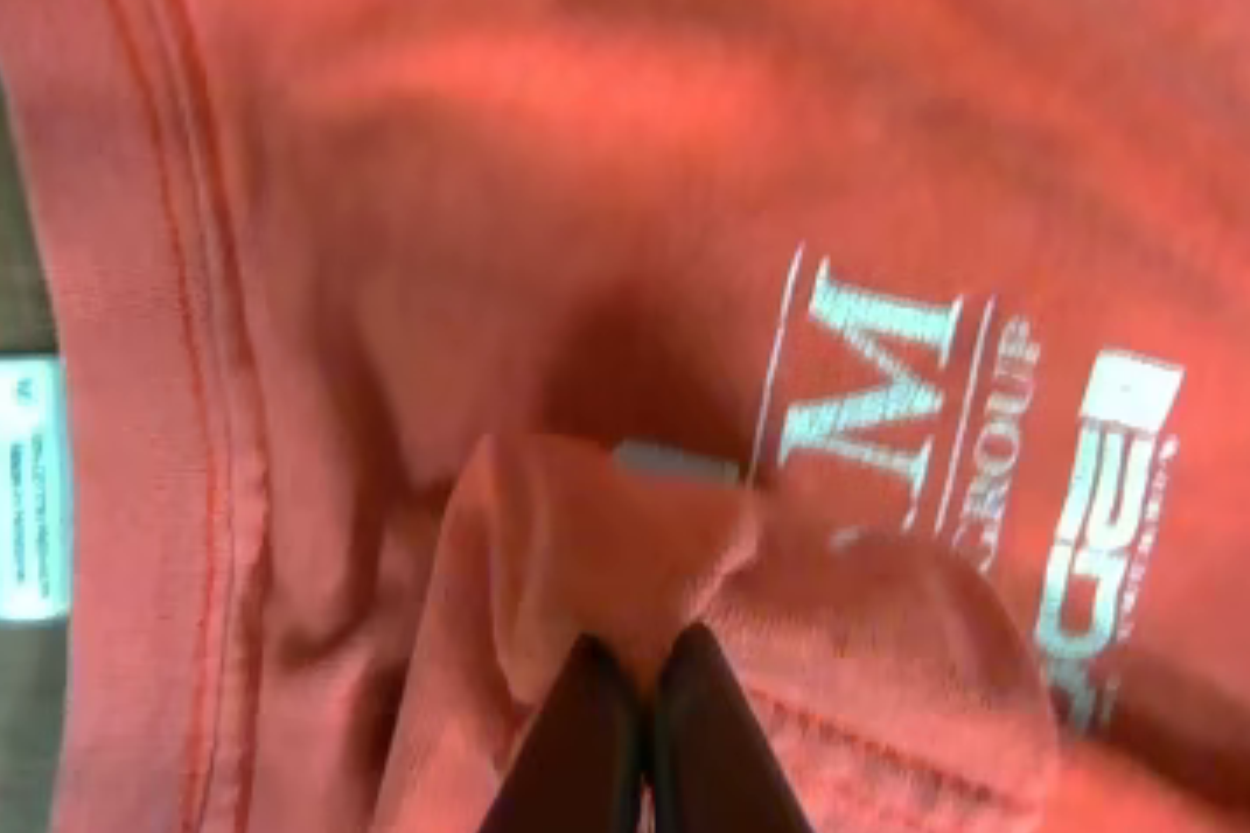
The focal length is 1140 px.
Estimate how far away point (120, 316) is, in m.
0.146
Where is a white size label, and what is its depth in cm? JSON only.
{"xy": [12, 383], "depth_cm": 14.7}
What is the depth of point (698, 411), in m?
0.164
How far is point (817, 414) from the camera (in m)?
0.168
